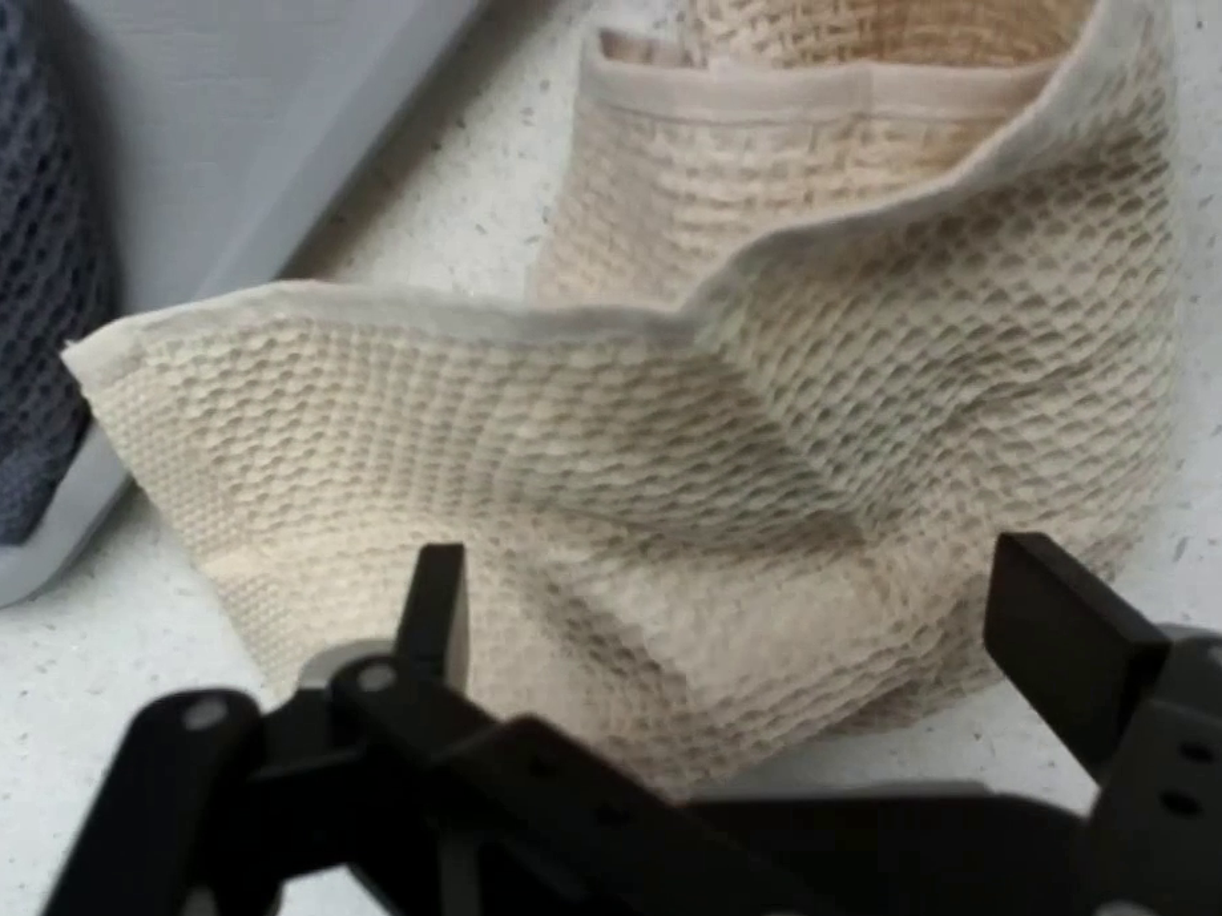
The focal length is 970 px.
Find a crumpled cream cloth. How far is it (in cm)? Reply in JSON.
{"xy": [484, 424], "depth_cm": 17.1}
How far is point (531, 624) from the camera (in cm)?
20.4
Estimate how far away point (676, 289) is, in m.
0.152
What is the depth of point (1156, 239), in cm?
14.6
